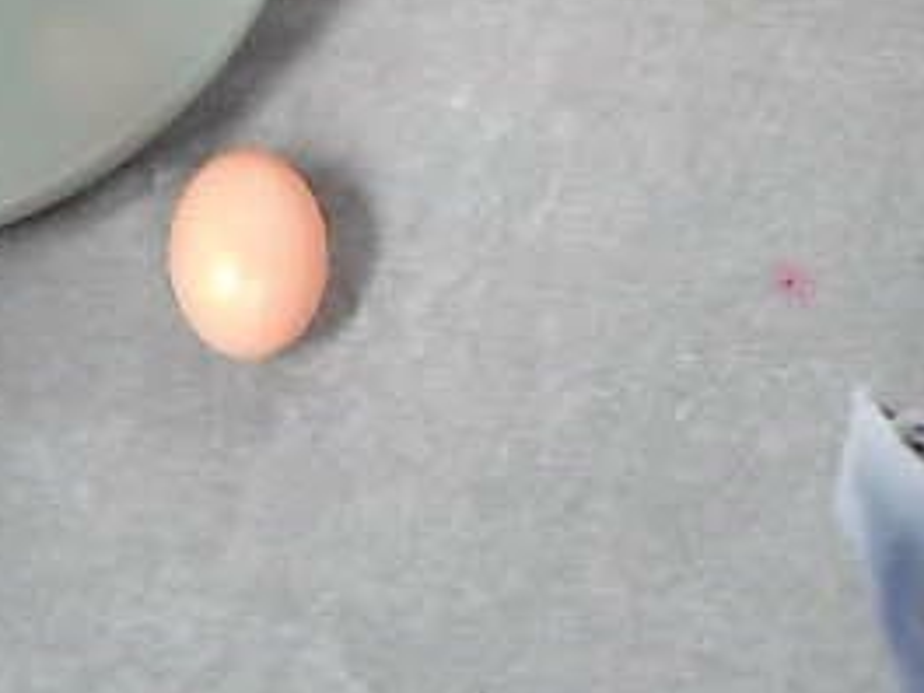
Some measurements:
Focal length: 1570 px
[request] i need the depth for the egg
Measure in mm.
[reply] 408
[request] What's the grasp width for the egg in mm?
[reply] 44
